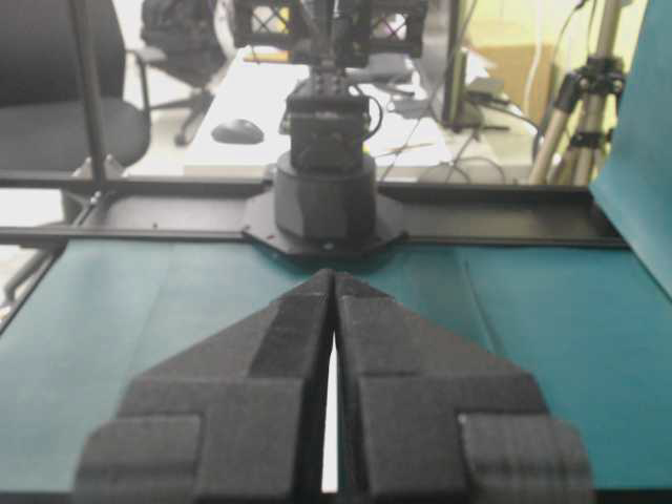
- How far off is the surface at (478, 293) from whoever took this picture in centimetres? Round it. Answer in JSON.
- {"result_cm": 61}
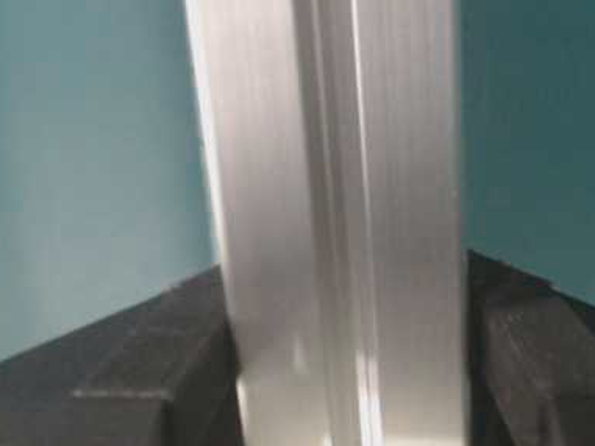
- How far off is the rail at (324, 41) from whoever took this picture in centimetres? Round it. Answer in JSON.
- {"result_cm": 11}
